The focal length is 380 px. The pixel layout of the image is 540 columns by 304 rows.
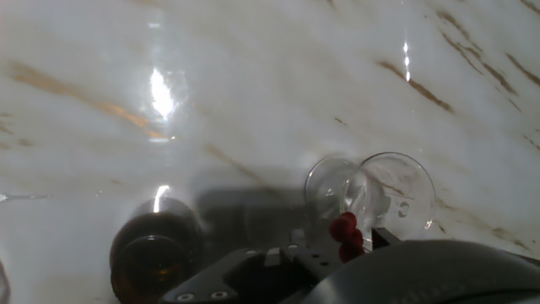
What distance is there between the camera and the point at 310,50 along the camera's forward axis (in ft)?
1.102

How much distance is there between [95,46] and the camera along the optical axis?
11.61 inches

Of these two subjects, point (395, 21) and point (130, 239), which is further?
point (395, 21)

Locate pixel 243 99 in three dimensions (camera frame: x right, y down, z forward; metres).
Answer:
(-0.027, -0.046, 0.323)

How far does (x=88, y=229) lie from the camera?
11.70 inches

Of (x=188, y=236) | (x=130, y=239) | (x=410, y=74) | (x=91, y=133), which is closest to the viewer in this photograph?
(x=130, y=239)

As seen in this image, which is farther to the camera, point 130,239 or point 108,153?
point 108,153

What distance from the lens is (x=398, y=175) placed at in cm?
36.0

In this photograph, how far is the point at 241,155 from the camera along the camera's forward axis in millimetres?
324

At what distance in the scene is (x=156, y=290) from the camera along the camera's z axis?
0.699 ft

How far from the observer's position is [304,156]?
0.338m

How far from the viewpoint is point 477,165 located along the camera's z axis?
380 millimetres

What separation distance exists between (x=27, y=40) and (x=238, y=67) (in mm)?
158

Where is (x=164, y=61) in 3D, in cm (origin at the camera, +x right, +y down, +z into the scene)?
(-8.9, -7.4, 30.7)

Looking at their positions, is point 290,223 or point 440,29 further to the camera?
point 440,29

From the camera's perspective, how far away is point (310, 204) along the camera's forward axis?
13.40 inches

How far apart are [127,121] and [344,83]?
0.616 ft

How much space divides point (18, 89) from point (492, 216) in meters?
0.436

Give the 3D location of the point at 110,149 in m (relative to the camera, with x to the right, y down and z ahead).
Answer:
(-0.129, -0.003, 0.299)

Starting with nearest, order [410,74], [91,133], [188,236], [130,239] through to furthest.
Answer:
[130,239]
[188,236]
[91,133]
[410,74]

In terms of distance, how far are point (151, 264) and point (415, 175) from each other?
25.6 centimetres

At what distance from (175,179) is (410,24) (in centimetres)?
25.5

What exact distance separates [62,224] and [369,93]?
278mm
